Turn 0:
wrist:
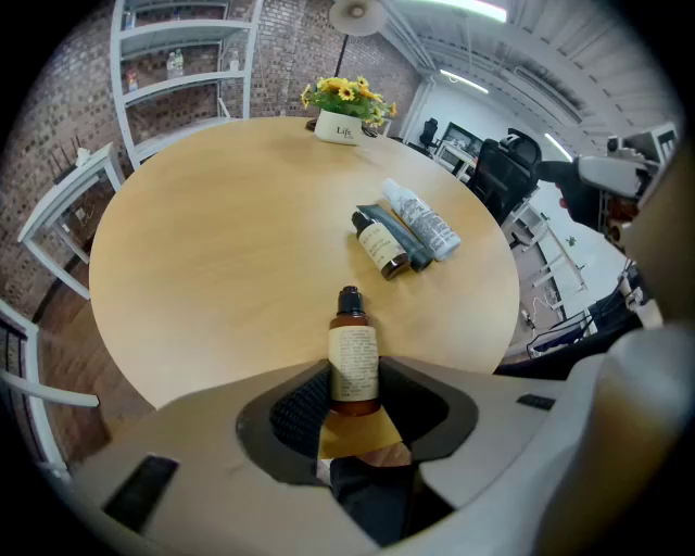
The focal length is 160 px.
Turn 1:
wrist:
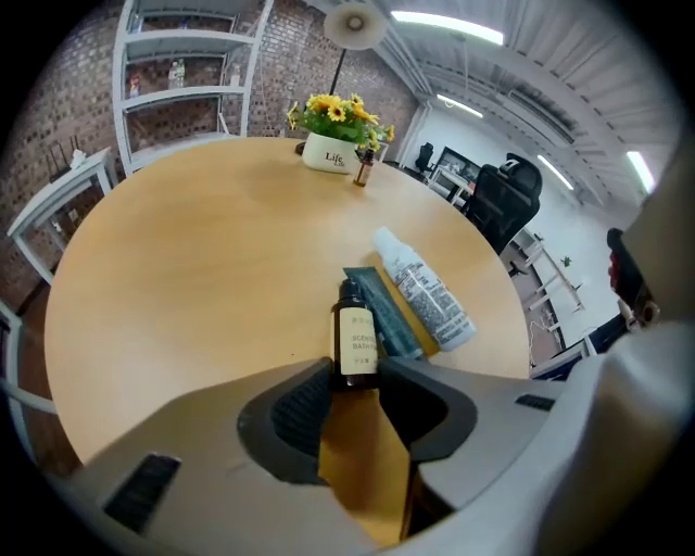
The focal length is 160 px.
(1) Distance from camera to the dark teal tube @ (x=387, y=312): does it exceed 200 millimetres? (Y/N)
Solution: N
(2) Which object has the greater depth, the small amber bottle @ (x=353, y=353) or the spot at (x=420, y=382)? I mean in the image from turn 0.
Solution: The small amber bottle @ (x=353, y=353)
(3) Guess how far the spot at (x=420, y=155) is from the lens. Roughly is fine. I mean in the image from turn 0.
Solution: 587 millimetres
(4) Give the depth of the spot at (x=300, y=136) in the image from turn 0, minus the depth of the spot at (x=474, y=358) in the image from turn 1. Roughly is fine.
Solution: 225 millimetres
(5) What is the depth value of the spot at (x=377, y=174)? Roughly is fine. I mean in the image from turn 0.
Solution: 314 millimetres
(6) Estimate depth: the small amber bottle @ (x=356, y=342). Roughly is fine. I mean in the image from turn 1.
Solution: 100 millimetres
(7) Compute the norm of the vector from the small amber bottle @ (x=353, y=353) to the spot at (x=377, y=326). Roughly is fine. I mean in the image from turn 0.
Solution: 44 millimetres
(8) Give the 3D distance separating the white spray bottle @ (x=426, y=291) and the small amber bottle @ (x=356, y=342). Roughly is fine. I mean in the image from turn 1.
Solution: 80 millimetres
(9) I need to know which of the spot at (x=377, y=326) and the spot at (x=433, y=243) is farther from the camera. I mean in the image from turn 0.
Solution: The spot at (x=433, y=243)
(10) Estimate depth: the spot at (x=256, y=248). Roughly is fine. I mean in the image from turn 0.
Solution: 147 millimetres
